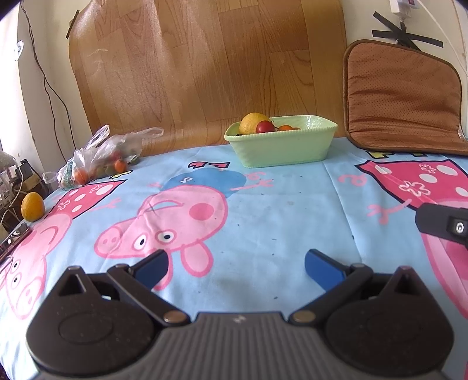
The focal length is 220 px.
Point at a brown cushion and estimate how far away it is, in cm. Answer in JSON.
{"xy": [403, 94], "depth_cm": 34.4}
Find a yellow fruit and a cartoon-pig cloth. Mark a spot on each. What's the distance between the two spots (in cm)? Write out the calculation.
Yellow fruit: at (249, 123), depth: about 36.2 cm
Cartoon-pig cloth: at (82, 198), depth: about 34.8 cm
Difference across the image: about 35.2 cm
Depth difference = 36.2 - 34.8 = 1.4 cm
Straight-line distance = sqrt(difference across the image^2 + depth difference^2) = sqrt(35.2^2 + 1.4^2) = 35.2 cm
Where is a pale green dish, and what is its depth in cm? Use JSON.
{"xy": [307, 144], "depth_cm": 28.6}
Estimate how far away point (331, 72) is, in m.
0.39
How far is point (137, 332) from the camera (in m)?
0.05
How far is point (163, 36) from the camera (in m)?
0.39
